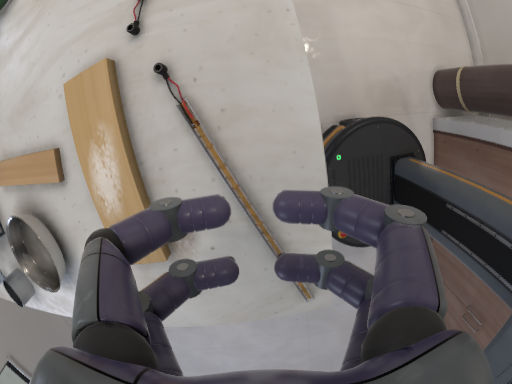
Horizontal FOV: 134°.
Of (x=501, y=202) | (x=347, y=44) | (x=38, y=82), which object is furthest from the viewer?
(x=347, y=44)

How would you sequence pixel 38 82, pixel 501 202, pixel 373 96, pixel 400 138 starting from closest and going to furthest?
pixel 38 82, pixel 501 202, pixel 400 138, pixel 373 96

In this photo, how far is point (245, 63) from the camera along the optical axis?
187mm

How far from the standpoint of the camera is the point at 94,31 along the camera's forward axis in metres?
0.157

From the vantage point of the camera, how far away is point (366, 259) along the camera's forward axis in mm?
1260

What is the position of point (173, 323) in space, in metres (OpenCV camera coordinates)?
(-0.138, 0.220, 0.303)

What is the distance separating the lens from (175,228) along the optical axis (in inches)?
4.28

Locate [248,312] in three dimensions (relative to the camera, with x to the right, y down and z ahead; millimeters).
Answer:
(-11, 180, 294)

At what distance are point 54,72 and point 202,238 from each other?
0.987 ft

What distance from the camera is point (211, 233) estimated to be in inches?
9.67

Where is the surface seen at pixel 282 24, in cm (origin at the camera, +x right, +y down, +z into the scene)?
(2.6, -16.7, 17.3)

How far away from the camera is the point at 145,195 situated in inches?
8.71

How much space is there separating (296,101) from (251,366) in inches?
92.17

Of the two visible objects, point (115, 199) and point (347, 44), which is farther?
point (347, 44)

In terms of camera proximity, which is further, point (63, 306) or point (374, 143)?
point (374, 143)

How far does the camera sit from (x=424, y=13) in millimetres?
731

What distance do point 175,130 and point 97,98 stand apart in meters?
0.097

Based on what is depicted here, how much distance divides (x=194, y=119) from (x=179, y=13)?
4.76 inches

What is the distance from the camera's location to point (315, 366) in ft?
5.760

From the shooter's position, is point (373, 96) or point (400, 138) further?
point (373, 96)

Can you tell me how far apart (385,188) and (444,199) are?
32.2 cm

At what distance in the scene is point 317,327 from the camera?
1479 mm

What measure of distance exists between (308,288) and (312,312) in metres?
1.396
